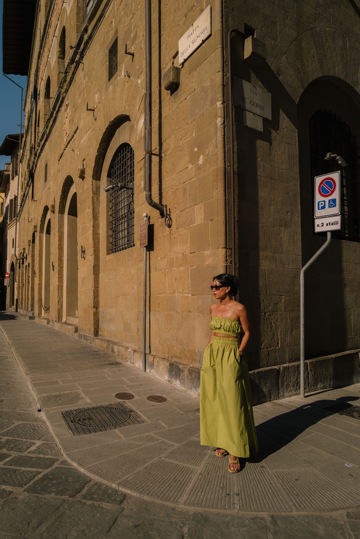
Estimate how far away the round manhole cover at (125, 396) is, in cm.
498.8
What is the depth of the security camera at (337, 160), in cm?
527.3
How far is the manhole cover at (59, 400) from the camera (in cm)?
480.9
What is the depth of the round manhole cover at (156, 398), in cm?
489.1
